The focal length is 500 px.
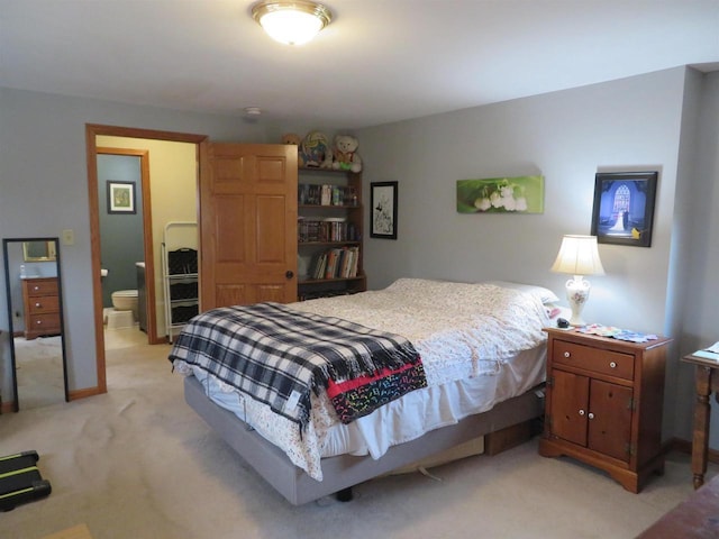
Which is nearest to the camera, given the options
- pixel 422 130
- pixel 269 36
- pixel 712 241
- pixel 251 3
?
pixel 251 3

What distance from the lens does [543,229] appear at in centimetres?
347

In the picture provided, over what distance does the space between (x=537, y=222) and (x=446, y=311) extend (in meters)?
0.92

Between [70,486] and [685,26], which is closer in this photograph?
[685,26]

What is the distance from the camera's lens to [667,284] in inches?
113

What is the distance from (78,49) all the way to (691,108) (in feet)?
11.0

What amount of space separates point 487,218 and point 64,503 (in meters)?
3.18

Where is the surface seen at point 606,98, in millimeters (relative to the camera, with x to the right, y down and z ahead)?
(1515, -1053, 3082)

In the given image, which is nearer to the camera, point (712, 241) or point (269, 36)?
point (269, 36)

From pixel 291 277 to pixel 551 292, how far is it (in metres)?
2.15

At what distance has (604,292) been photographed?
3.14 metres

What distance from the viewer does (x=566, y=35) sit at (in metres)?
2.32

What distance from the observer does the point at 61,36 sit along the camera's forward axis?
7.84 ft

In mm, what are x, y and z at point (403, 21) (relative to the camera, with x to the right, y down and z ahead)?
(192, -1075, 2176)

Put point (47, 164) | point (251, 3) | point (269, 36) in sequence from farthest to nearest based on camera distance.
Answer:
point (47, 164)
point (269, 36)
point (251, 3)

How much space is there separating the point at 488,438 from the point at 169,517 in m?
1.77

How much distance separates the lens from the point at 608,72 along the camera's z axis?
2.90 meters

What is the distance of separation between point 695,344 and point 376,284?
2.71 meters

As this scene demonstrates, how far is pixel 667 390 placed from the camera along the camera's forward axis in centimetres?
302

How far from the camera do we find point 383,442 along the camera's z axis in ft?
7.60

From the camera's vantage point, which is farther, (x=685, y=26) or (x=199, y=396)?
(x=199, y=396)

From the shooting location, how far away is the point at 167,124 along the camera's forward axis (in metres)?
4.05

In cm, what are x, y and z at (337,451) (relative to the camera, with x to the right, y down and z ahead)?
(-10, 80, 219)
